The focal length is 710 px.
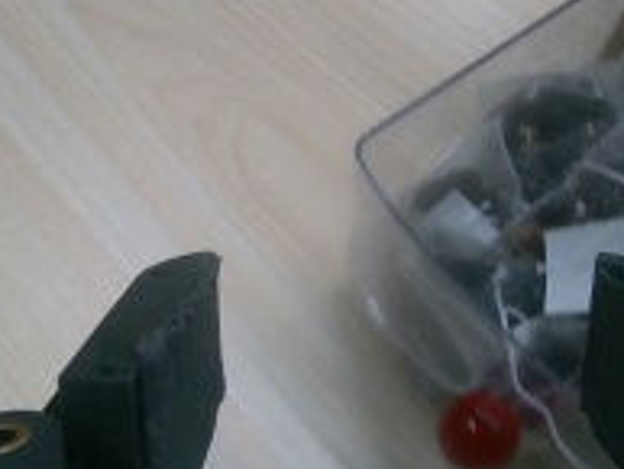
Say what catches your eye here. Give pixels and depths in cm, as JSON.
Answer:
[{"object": "small red knob", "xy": [480, 435], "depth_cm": 14.1}]

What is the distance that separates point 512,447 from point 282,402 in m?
0.060

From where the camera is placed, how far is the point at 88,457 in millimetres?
70

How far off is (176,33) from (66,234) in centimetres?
10.3

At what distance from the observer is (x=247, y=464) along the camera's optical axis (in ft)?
0.546

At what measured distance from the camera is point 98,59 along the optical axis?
0.830 feet

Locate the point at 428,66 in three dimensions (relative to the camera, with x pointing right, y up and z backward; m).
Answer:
(0.047, 0.067, -0.283)

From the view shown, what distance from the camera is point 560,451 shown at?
0.142 metres

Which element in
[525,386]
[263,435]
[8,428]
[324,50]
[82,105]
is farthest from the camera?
[324,50]

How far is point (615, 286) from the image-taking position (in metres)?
0.089

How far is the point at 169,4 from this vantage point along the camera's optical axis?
28.1 centimetres

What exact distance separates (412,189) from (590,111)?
0.050m

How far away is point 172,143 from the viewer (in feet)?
0.759

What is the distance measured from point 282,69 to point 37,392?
15.0 centimetres

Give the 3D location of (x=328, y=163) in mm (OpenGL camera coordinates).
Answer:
(6, 24, -237)

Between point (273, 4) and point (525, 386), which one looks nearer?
point (525, 386)

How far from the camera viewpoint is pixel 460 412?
0.143m

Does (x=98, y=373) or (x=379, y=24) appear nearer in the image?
(x=98, y=373)
